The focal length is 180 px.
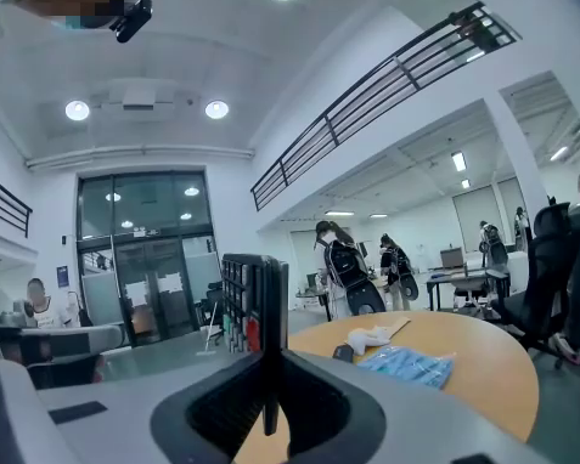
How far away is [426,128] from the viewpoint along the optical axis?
1.765 meters

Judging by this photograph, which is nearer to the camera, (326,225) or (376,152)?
(326,225)

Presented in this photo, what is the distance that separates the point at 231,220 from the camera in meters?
4.663

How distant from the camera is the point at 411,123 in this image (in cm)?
184.7

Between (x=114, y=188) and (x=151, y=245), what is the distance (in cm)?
175.2

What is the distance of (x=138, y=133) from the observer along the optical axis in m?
3.292

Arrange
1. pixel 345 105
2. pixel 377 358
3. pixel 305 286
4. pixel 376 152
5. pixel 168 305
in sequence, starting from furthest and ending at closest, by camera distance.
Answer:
pixel 305 286
pixel 168 305
pixel 345 105
pixel 376 152
pixel 377 358

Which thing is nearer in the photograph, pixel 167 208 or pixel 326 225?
pixel 326 225

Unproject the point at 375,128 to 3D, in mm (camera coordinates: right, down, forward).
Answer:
(1122, -1396, 2231)

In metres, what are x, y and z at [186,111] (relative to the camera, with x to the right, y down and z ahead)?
(-2.211, -2.762, 3.441)

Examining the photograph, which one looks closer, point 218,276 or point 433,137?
point 433,137

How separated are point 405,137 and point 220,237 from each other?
13.562 ft

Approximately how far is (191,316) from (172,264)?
4.302 feet

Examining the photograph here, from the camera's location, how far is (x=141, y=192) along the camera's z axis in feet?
12.235

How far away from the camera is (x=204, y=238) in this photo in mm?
4323

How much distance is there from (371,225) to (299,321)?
4241mm

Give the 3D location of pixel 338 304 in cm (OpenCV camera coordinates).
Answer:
(44.2, 63.6, 153.2)

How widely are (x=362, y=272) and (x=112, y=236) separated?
15.972 ft

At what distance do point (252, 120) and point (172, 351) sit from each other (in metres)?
5.353

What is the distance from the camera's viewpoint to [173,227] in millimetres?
3965

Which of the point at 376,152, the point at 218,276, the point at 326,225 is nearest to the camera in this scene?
the point at 326,225

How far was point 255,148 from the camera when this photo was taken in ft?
16.846

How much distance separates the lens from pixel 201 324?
3.659 m
